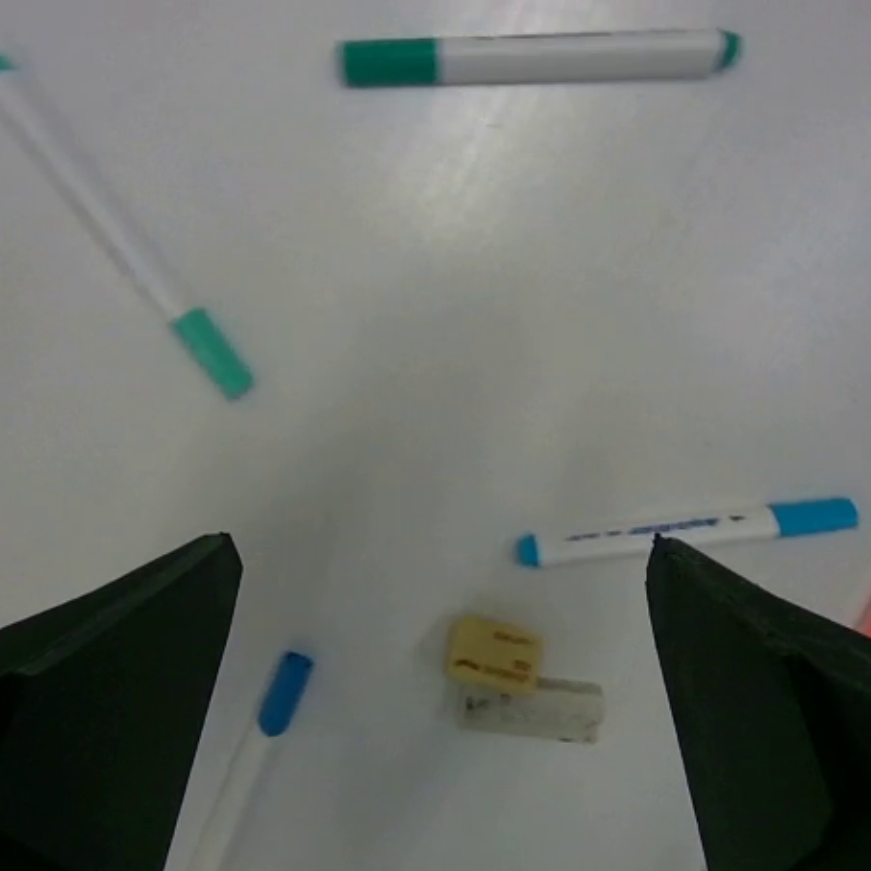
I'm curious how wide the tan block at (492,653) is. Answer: 2.4 centimeters
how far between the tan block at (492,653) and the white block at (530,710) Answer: 3.1 centimeters
